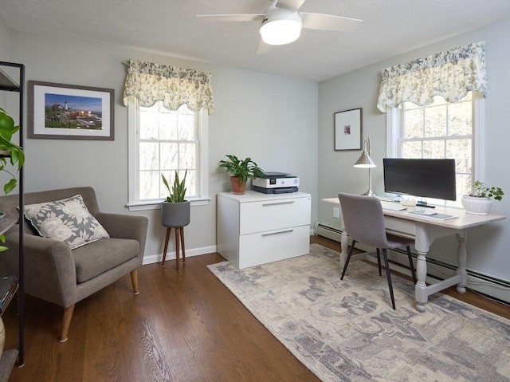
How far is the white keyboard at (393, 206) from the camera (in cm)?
266.2
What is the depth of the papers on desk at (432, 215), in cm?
226.6
